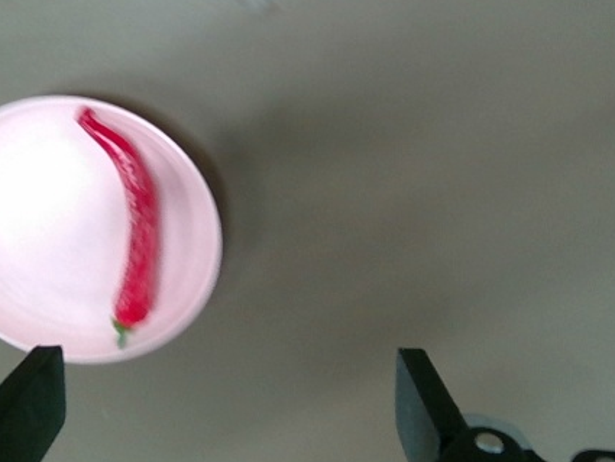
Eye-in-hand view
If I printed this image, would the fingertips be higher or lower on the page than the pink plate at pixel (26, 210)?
lower
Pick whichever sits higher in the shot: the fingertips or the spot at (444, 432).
the fingertips
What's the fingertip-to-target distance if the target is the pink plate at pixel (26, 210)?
around 10.8 inches
